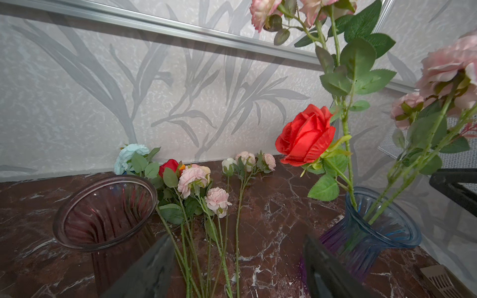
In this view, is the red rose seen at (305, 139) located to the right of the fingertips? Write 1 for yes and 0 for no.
1
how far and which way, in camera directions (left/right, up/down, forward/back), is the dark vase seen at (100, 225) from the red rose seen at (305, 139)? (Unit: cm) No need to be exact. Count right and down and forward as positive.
-26, 10, 3
